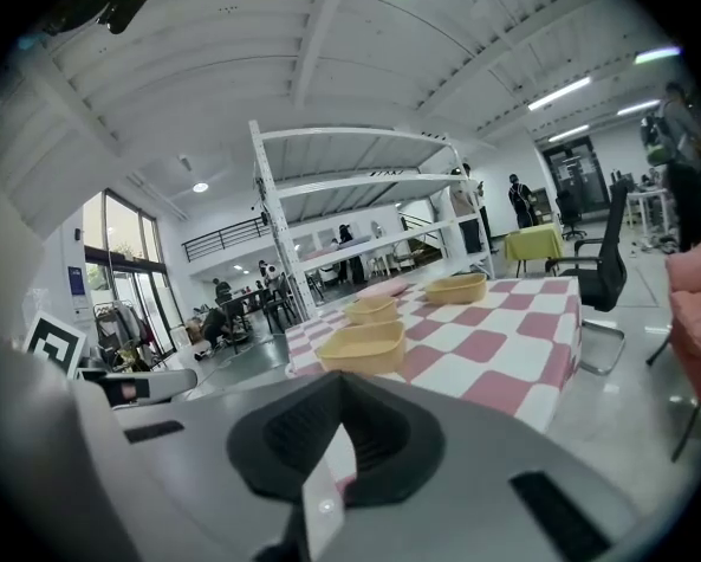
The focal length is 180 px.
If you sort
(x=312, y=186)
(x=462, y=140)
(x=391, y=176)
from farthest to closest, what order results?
(x=462, y=140) → (x=391, y=176) → (x=312, y=186)

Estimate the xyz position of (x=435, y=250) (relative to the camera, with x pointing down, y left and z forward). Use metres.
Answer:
(-0.926, -2.538, 5.027)

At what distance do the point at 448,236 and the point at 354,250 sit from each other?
5.568 ft

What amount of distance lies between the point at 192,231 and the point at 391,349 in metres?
7.01

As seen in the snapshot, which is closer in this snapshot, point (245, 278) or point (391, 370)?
point (391, 370)

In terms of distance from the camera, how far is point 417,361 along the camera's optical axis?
271 mm

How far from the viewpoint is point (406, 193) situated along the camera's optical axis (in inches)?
66.44

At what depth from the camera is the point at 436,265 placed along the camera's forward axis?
1872mm

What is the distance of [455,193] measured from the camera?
235.1cm

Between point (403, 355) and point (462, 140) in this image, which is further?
point (462, 140)

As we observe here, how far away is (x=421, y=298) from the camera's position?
1.867 ft

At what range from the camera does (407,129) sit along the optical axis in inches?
84.43

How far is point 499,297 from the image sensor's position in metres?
0.36

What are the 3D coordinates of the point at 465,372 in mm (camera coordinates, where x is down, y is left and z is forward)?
(124, -159, 206)

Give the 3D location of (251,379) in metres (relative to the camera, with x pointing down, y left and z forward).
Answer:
(0.875, 0.884, 1.342)

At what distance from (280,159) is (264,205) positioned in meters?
0.40

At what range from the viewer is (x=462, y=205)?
235.6cm

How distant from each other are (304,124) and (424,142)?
1.48 m

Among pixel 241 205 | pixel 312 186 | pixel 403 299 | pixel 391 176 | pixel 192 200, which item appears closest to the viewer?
pixel 403 299

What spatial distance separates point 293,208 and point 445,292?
3.733ft

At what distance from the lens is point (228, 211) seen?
17.078ft

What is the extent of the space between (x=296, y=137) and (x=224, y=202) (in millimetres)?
5986

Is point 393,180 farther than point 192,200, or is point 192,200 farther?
point 192,200
